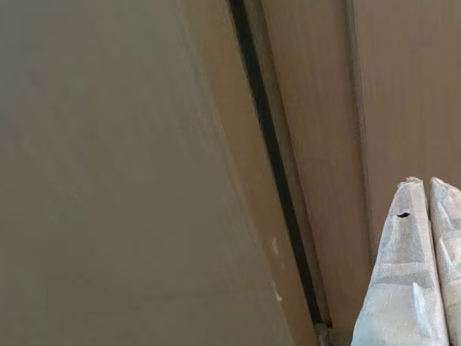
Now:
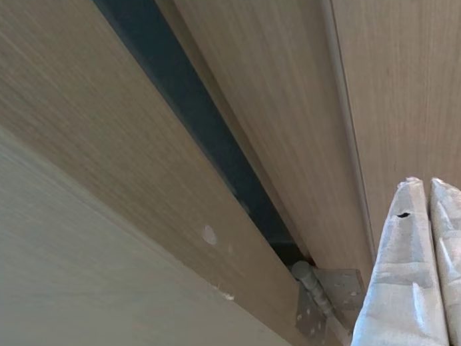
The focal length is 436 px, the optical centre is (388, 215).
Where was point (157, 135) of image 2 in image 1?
[262, 167]
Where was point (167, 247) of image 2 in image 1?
[257, 230]
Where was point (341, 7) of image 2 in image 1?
[368, 95]
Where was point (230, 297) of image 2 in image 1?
[280, 298]
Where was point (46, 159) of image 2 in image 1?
[228, 149]
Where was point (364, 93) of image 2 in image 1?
[377, 144]
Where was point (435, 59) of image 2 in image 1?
[413, 122]
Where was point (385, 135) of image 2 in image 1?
[388, 173]
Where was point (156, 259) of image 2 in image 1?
[247, 241]
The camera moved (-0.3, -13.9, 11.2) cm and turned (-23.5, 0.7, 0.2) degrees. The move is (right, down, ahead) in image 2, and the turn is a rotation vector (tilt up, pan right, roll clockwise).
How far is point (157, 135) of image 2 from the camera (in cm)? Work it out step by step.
Match in image 1: (262, 167)
Lens distortion: small
With the camera's turn undone = (262, 167) rotated by (23.5, -0.7, -0.2) degrees = (237, -35)
Disparity in y = -35 - 135 = -170 px
Pixels from centre = -35 - 215 = -250 px
Depth = (focal length · move down - pixels from centre · move ahead) / disparity = (436 · (-13.9) - (-250) · 11.2) / (-170) = (-6060.4 - (-2800)) / (-170) = -3260.4 / (-170) = 19.2 cm
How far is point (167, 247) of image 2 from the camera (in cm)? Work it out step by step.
Match in image 1: (257, 230)
Lens distortion: small
With the camera's turn undone = (257, 230) rotated by (23.5, -0.7, -0.2) degrees = (241, 43)
Disparity in y = 43 - 247 = -204 px
Pixels from centre = 43 - 215 = -172 px
Depth = (focal length · move down - pixels from centre · move ahead) / disparity = (436 · (-13.9) - (-172) · 11.2) / (-204) = (-6060.4 - (-1926.4)) / (-204) = -4134 / (-204) = 20.3 cm
